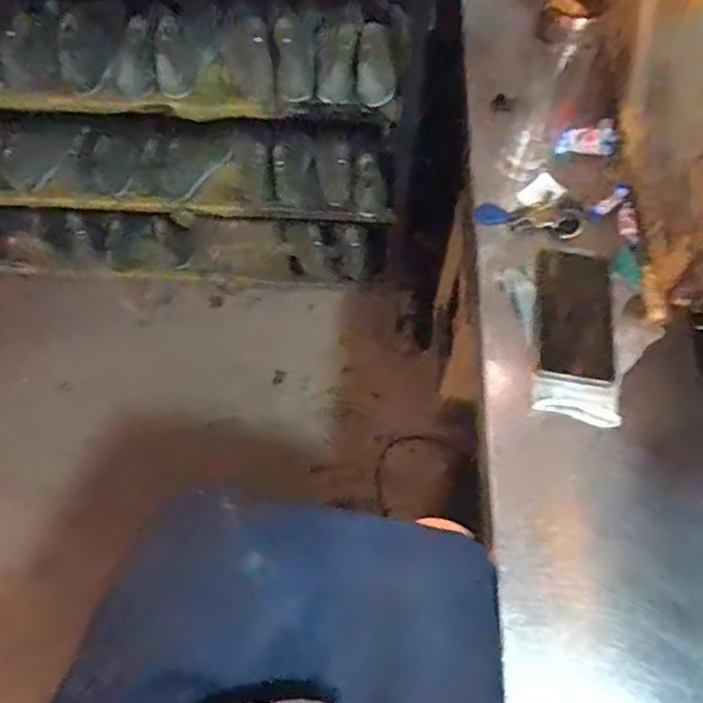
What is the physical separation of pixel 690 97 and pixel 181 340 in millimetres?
1159

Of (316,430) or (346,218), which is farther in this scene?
(316,430)

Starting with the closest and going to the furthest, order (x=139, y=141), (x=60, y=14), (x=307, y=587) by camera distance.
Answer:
(x=307, y=587), (x=60, y=14), (x=139, y=141)

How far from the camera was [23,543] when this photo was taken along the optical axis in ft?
4.409

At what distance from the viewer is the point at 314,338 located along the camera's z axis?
137.5 centimetres

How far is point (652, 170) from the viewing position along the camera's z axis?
655mm

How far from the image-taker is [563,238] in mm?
675

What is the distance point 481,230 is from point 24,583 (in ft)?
4.296

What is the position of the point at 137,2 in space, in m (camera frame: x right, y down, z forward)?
(-0.314, -0.513, 0.853)

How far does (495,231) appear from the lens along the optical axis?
0.691 meters

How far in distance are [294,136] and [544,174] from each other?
49.6cm

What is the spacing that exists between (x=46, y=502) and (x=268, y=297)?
70.9 cm

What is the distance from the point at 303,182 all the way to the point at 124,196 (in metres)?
0.359

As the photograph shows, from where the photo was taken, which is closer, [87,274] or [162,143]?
[162,143]

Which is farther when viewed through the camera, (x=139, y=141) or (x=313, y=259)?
(x=313, y=259)

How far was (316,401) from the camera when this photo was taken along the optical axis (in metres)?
1.364

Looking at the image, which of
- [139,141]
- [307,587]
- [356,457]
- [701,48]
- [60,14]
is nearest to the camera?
[307,587]

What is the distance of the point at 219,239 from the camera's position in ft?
4.256

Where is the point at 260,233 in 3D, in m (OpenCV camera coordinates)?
(-0.204, -0.264, 1.301)

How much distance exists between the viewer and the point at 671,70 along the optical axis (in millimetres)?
637

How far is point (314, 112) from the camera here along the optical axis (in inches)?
38.87

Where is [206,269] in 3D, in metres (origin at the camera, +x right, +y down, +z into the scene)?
(-0.334, -0.189, 1.334)

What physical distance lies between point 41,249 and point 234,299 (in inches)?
18.38
